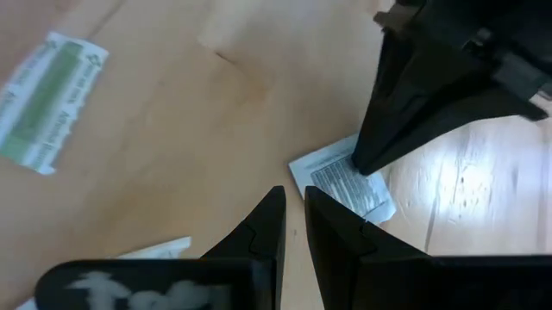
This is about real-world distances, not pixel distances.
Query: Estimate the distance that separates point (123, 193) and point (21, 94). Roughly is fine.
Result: Looks like 2 in.
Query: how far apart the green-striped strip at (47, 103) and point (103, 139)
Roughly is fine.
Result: 1 in
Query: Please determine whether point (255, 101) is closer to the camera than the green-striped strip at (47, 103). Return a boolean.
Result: false
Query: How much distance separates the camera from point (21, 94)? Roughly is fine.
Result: It's about 4 in away.
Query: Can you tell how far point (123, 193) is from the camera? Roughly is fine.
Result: Its depth is about 4 in.
